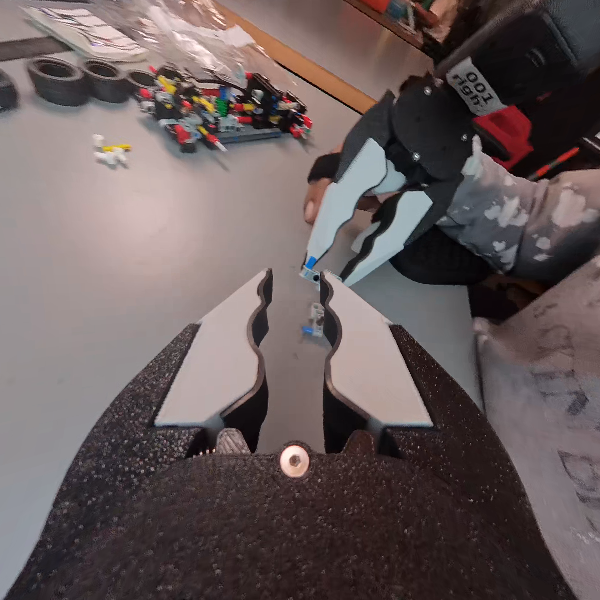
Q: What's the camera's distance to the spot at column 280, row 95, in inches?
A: 13.0 inches.
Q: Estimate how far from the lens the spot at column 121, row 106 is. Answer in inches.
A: 11.1 inches.
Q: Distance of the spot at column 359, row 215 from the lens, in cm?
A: 34.0 centimeters.
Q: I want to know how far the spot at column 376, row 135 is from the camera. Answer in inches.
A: 7.0 inches.
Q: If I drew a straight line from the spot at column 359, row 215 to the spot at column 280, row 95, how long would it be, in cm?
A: 18.6 centimeters.
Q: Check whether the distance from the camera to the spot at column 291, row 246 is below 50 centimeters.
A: Yes.
